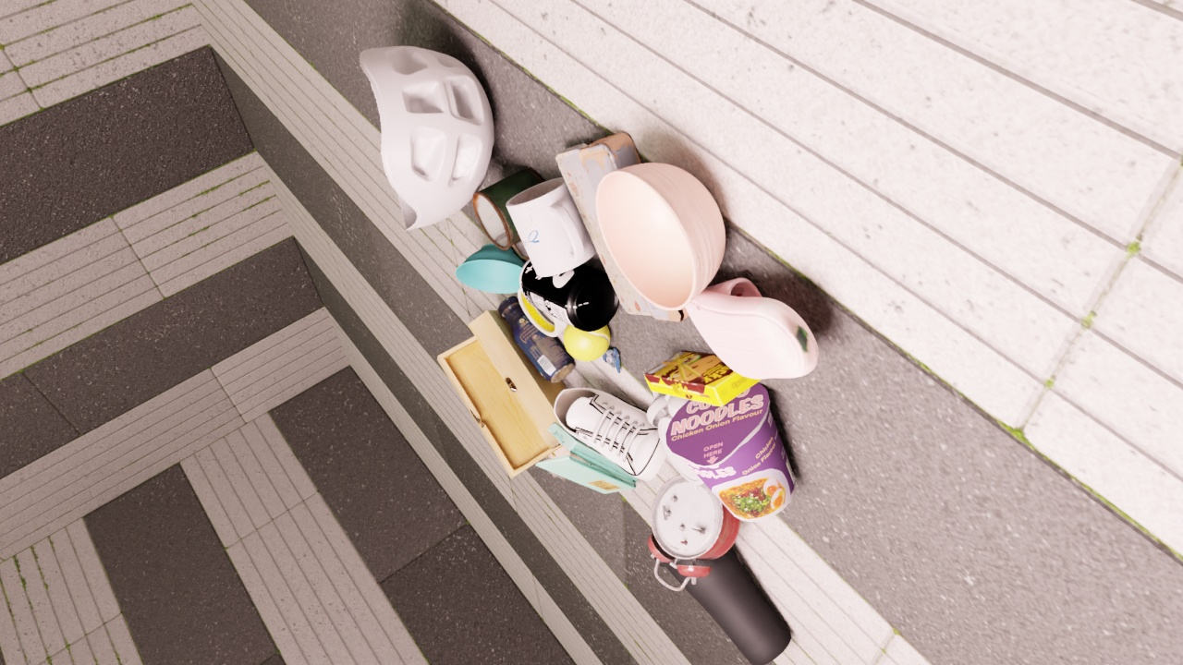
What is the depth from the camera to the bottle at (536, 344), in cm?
138.1
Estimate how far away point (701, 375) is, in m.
0.95
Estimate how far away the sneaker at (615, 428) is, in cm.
121.2
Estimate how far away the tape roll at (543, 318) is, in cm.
132.1
